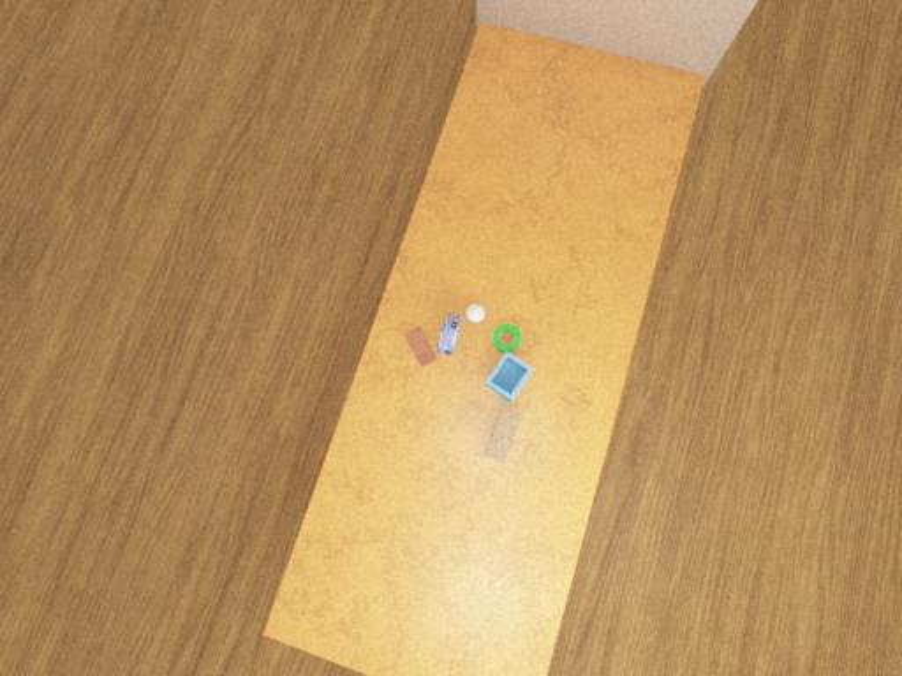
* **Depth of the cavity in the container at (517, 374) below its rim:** 42 millimetres
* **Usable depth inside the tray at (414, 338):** 8 millimetres
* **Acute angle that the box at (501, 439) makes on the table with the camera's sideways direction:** 68 degrees
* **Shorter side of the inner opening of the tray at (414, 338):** 36 millimetres
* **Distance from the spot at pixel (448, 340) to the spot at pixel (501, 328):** 129 millimetres
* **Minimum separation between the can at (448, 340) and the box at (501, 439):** 146 millimetres
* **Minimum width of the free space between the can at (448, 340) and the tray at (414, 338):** 14 millimetres
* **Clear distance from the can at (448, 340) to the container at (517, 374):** 86 millimetres
